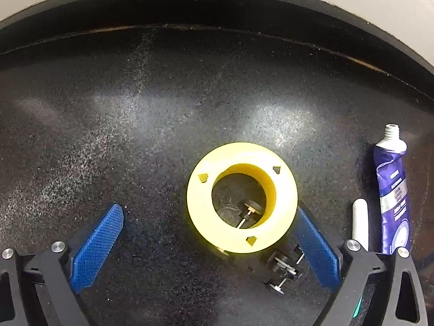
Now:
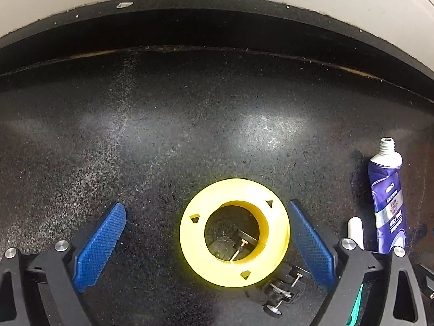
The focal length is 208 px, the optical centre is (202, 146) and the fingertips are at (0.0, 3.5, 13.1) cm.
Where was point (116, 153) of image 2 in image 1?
[129, 117]
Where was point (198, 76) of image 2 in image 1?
[213, 53]
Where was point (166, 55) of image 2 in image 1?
[183, 32]
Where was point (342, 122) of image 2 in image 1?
[349, 106]
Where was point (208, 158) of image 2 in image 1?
[218, 126]
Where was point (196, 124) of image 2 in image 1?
[209, 94]
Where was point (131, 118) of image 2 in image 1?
[146, 86]
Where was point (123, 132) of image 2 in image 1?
[138, 98]
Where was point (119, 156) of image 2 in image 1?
[131, 120]
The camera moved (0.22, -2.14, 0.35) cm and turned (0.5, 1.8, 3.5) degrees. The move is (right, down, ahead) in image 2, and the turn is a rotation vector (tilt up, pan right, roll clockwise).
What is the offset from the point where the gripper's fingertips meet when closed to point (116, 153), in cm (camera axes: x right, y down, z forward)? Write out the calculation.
In image 1: (129, 117)
Lens distortion: small
With the camera's turn undone = (129, 117) rotated by (-0.5, -1.8, -3.5) degrees = (120, 123)
Disparity in y = 123 - 153 = -30 px
Pixels from centre = 123 - 146 = -23 px
Depth = (focal length × move down - pixels from centre × move ahead) / disparity = (208 × (-2.14) - (-23) × 0.35) / (-30) = (-445.12 - (-8.05)) / (-30) = -437.07 / (-30) = 14.6 cm
Right of the camera ≈ -6.4 cm
Down from the camera ≈ 0.5 cm
From the fingertips = (right, down, depth) - fingertips = (-6.4, 0.5, 14.6) - (0.0, 3.5, 13.1) = (-6.4, -3.0, 1.5) cm
Is that point where the fingertips would close? no
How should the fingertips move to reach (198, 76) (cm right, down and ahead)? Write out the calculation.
In image 1: (213, 53)
Lens distortion: too large to triangulate
Depth by eye ≈ 15.7 cm
Right of the camera ≈ -0.3 cm
Down from the camera ≈ -5.5 cm
From the fingertips = (right, down, depth) - fingertips = (-0.3, -5.5, 15.7) - (0.0, 3.5, 13.1) = (-0.3, -9.0, 2.6) cm
Is that point where the fingertips would close? no
